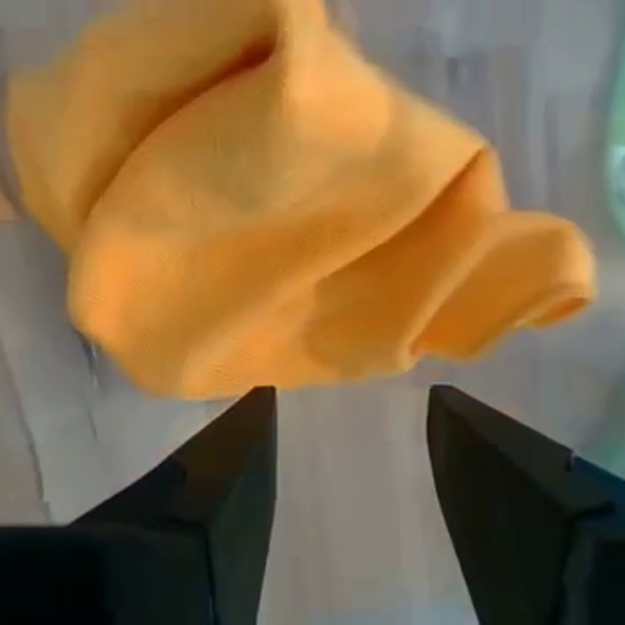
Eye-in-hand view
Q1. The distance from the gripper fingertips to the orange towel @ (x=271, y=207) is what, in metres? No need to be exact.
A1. Roughly 0.09 metres.

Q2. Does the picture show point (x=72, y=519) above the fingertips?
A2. No.

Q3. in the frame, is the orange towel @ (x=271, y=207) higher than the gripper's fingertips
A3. Yes.

